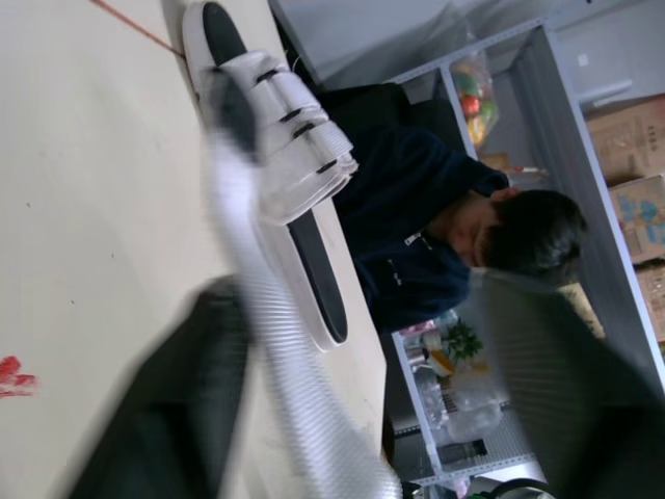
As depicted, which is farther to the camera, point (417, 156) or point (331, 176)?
point (417, 156)

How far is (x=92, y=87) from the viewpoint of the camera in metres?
0.18

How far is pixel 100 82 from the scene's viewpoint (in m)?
0.18

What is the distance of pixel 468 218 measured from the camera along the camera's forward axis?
0.88m

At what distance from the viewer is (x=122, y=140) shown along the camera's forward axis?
185 mm

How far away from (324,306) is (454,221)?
65.8cm

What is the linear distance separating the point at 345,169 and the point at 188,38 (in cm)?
13.1

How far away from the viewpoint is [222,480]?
2.94 inches

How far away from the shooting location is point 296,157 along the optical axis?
274 millimetres

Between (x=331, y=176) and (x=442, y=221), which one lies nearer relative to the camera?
(x=331, y=176)

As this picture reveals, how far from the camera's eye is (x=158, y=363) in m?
0.07

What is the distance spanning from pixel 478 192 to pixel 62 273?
0.89 metres

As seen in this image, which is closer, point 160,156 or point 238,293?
point 238,293

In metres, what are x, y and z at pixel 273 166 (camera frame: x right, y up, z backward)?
(-0.040, 0.055, -0.275)

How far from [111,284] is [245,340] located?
0.10m

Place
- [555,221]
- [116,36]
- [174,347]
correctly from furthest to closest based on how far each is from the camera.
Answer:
[555,221] → [116,36] → [174,347]

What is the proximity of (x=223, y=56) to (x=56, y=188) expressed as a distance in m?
0.17

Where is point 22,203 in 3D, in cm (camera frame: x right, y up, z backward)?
(-10.0, 1.4, -12.9)

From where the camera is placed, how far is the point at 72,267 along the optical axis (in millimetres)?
137

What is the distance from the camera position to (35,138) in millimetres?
142

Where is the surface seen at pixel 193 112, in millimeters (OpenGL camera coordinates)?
(-90, 87, -260)

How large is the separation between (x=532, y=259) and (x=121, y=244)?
79.9 cm

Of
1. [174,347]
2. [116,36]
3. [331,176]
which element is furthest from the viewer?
[331,176]
